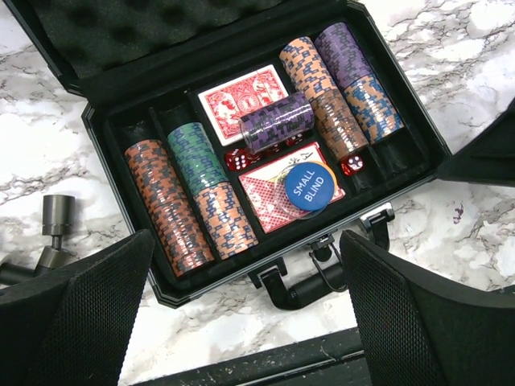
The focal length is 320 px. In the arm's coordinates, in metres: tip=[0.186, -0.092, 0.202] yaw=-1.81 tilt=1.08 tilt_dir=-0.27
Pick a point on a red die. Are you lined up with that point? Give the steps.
Red die: at (352, 165)
Spot straight below the gripper: (244, 248)
Gap right in the picture ≈ 0.115 m
Gap up in the picture ≈ 0.089 m
Picture right, in the arm's axes = (cos(yaw), sin(yaw)) = (cos(-1.81), sin(-1.81)) = (-0.237, -0.972)
Picture up, in the arm's axes = (-sin(yaw), cos(yaw)) = (0.972, -0.237)
Move = gap right × picture right + gap up × picture up = 0.115 × (-0.237, -0.972) + 0.089 × (0.972, -0.237) = (0.059, -0.133) m
Target = tip + move = (0.186, -0.092) + (0.059, -0.133) = (0.245, -0.225) m
Distance to move = √(0.059² + (-0.133)²) = 0.145 m
Lined up (within 0.02 m)? 0.145 ≥ 0.02, so no
